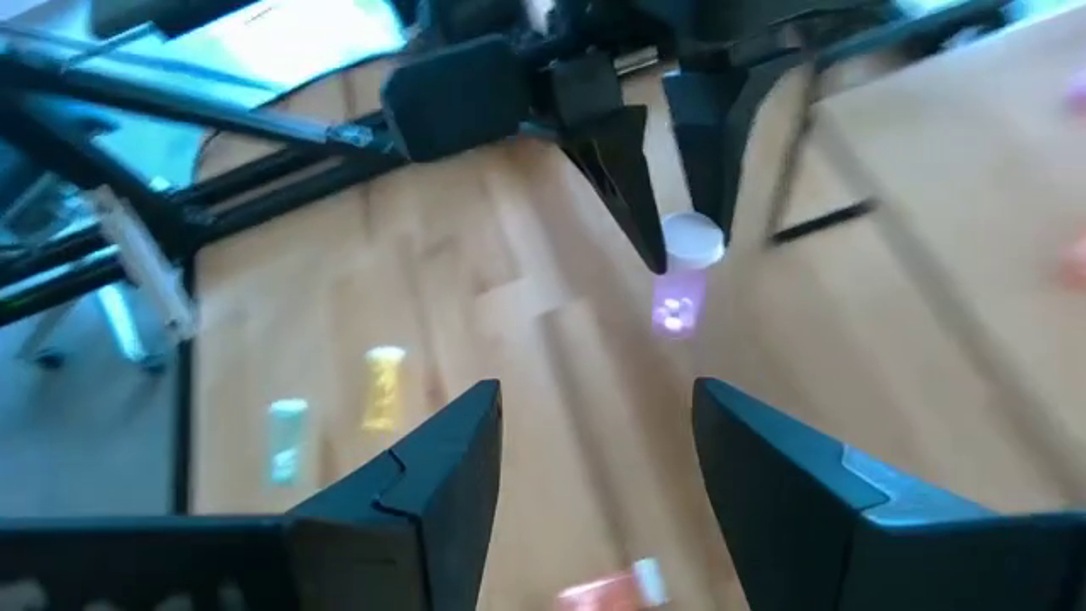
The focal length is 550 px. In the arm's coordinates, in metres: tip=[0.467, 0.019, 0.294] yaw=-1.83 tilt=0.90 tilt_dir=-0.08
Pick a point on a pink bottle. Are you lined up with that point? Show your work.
Pink bottle: at (691, 231)
Going straight down, the gripper lands at: (672, 552)
Offset right in the image ≈ 0.028 m
Offset up in the image ≈ 0.107 m
Image right, in the arm's axes = (cos(yaw), sin(yaw)) = (cos(-1.83), sin(-1.83)) = (-0.256, -0.967)
Image up, in the arm's axes = (-sin(yaw), cos(yaw)) = (0.967, -0.256)
Move = offset right × image right + offset up × image up = 0.028 × (-0.256, -0.967) + 0.107 × (0.967, -0.256) = (0.096, -0.054) m
Target = tip + move = (0.467, 0.019) + (0.096, -0.054) = (0.563, -0.035) m
Distance to move = √(0.096² + (-0.054)²) = 0.110 m
Lined up (within 0.02 m)? 0.110 ≥ 0.02, so no
